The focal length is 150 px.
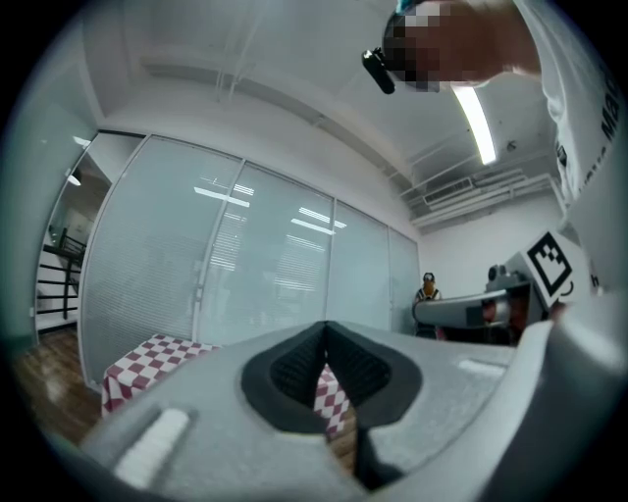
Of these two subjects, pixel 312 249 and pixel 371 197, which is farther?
pixel 371 197

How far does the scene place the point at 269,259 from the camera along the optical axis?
1.420m

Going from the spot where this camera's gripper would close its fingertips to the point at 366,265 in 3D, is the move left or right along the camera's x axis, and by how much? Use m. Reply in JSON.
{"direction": "right", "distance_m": 0.705}

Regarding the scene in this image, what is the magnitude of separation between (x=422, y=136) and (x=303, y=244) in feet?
9.324

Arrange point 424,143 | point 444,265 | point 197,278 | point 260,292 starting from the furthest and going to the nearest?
1. point 444,265
2. point 424,143
3. point 260,292
4. point 197,278

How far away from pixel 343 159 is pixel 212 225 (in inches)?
92.86

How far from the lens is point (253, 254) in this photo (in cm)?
134.4

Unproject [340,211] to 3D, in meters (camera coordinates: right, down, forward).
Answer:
(0.321, -0.573, 2.091)

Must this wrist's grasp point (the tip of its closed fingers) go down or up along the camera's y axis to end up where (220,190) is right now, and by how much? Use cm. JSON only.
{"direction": "up", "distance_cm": 65.3}

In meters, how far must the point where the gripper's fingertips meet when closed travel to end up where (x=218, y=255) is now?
1.387

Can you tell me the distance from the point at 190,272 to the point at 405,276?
3.333 metres

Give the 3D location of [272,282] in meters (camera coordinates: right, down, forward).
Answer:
(-0.453, 0.315, 1.387)

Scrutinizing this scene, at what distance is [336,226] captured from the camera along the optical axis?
197.4 cm

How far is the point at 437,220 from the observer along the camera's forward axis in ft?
9.328

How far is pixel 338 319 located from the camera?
1.708 meters

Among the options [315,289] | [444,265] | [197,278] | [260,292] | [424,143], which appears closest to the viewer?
[197,278]

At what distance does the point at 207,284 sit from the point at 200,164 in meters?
1.242

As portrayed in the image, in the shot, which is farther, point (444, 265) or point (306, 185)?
point (444, 265)

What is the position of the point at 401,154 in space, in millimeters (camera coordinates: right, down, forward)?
(1627, -1896, 2383)

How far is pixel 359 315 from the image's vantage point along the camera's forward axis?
1.904m

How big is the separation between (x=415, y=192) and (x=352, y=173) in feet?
6.482

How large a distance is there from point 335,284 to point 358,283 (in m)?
0.415

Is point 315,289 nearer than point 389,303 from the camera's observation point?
Yes

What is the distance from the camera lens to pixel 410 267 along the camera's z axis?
2.896 m

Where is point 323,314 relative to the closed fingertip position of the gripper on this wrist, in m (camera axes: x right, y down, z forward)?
(0.043, 0.675, 1.501)

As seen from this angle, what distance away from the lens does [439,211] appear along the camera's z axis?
2.701 m

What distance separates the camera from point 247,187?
1427 mm
